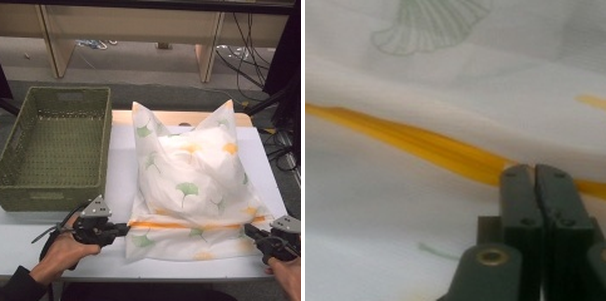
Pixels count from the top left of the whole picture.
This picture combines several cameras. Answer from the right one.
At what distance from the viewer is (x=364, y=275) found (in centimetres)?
11.8

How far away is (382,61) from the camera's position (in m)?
0.132

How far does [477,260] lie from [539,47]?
95 mm

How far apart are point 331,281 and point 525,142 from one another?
0.075 metres

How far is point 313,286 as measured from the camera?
119mm

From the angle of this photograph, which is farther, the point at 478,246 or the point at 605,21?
the point at 605,21

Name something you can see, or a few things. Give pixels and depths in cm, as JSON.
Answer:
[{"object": "zipper", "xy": [416, 144], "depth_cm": 13.2}]

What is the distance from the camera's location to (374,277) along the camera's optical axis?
0.117 meters

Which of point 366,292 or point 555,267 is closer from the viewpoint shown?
point 555,267

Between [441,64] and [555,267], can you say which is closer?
[555,267]

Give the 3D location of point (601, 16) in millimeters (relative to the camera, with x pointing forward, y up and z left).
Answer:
(137, 50, -54)

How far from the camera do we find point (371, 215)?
131 millimetres

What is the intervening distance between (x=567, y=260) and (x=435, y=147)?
0.067 metres

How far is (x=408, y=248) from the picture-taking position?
12.3 cm

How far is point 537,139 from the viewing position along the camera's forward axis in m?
0.120

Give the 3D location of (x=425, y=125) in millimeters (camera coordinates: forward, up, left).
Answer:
(127, 8, 10)

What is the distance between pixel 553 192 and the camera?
87 mm
